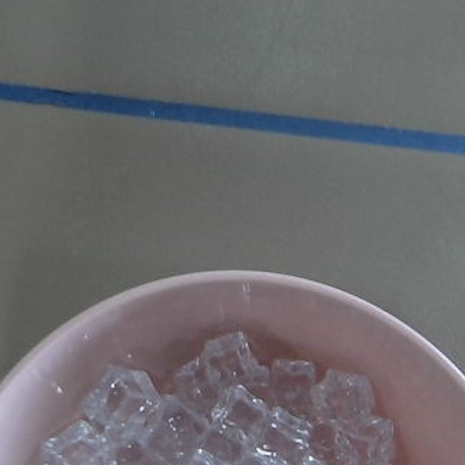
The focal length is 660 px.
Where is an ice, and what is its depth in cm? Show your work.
Position in the image: (119, 404)
Edge pixels: (101, 428), (142, 372)
Size in the image = √((142 - 101)² + (428 - 372)²) = 69 px
Real size ≈ 2.9 cm
Depth = focal length · real size / size in the image = 660 · 2.9 / 69 = 27.7 cm
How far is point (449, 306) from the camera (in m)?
0.325
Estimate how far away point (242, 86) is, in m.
0.347
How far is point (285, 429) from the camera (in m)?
0.277
